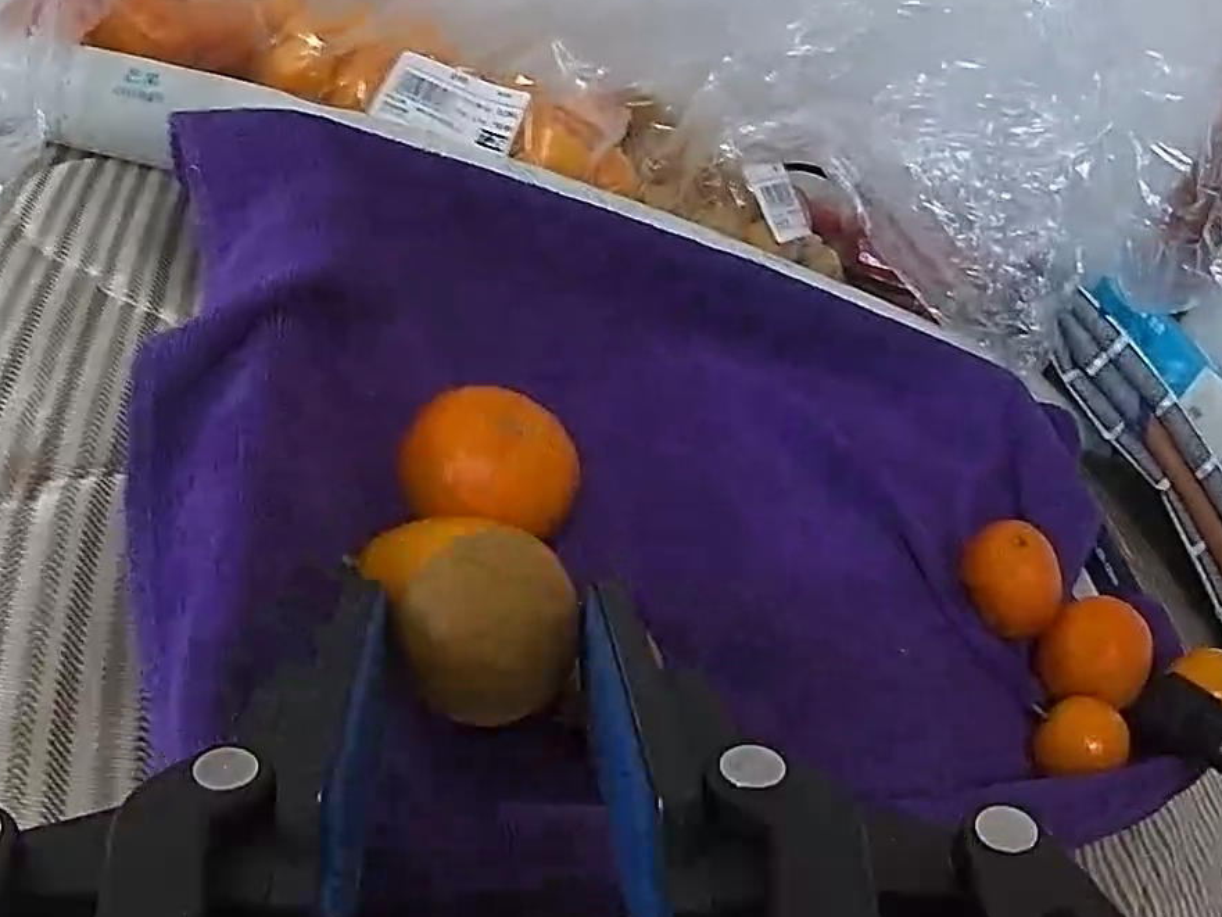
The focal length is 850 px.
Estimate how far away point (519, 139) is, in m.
0.325
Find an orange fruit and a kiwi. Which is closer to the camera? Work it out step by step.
Orange fruit: pixel (486, 450), depth ≈ 18.2 cm
Kiwi: pixel (486, 618), depth ≈ 11.5 cm
Depths: 11.5 < 18.2
Closer to the camera: kiwi
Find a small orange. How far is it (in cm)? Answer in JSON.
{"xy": [1095, 649], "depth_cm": 20.8}
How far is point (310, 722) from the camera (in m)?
0.085
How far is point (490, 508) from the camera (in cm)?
17.9
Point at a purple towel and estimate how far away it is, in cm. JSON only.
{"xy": [794, 462], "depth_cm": 27.3}
